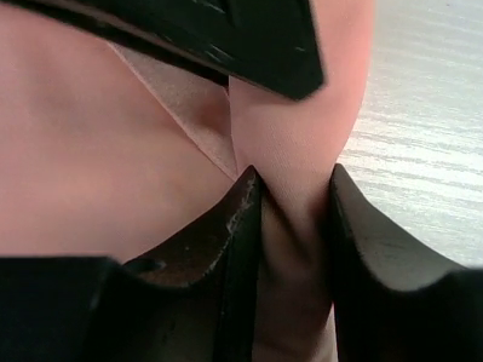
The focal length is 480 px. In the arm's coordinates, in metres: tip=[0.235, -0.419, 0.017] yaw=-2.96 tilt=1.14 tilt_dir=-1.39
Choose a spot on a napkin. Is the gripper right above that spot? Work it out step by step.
Napkin: at (49, 152)
Where the gripper would land: (292, 176)
Offset right in the picture ≈ -0.080 m
Offset up in the picture ≈ 0.009 m
Picture right, in the arm's axes = (cos(yaw), sin(yaw)) = (cos(-2.96), sin(-2.96)) = (-0.984, -0.181)
Picture up, in the arm's axes = (-sin(yaw), cos(yaw)) = (0.181, -0.984)
Move = offset right × picture right + offset up × picture up = -0.080 × (-0.984, -0.181) + 0.009 × (0.181, -0.984) = (0.080, 0.006) m
Goal = tip + move = (0.235, -0.419) + (0.080, 0.006) = (0.315, -0.413) m
Distance to move = √(0.080² + 0.006²) = 0.080 m
Lined up (within 0.02 m)? 0.080 ≥ 0.02, so no
